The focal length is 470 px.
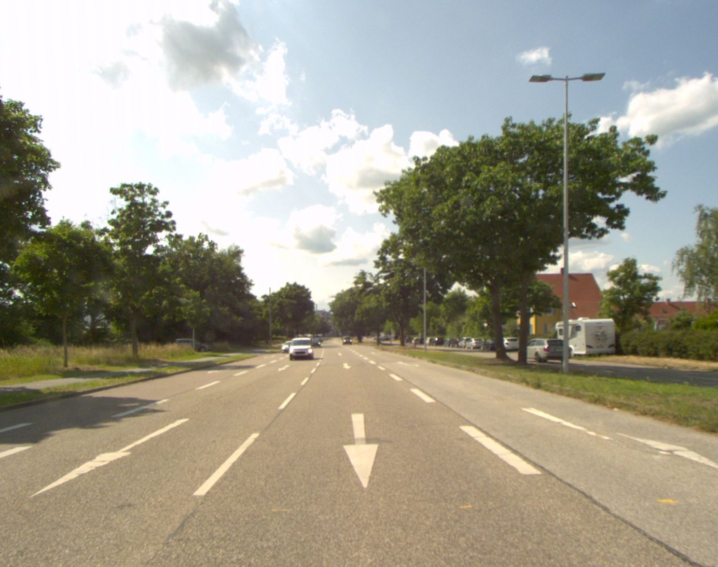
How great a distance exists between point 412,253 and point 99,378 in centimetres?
1646

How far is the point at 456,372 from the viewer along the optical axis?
20573 mm

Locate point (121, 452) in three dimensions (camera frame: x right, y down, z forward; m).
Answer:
(-3.79, 2.68, 7.07)

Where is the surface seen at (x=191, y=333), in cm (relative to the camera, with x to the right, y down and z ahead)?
(-2119, 635, 5824)

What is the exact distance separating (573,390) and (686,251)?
36078 mm

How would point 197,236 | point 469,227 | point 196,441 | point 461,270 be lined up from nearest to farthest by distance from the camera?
point 196,441 → point 469,227 → point 461,270 → point 197,236

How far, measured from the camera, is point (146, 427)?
9.28 meters

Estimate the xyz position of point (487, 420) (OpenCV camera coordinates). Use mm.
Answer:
(2479, 2702, 9079)

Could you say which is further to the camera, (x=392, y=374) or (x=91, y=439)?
(x=392, y=374)

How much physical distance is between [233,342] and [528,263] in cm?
5863

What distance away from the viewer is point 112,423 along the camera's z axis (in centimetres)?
989

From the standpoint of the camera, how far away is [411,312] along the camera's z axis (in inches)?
2135

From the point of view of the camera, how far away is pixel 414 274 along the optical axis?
55.6 meters

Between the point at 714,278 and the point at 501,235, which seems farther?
the point at 714,278

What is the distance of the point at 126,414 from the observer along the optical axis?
11.0 metres

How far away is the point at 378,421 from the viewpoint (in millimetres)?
9266

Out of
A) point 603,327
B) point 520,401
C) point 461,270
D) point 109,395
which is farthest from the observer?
point 603,327

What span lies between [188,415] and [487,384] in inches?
377

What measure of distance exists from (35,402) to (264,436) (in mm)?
8772

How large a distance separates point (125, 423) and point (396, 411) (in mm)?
5958

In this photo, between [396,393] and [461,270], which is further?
[461,270]

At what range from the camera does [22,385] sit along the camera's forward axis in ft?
55.3

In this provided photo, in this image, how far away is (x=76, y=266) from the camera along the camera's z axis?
23.6m
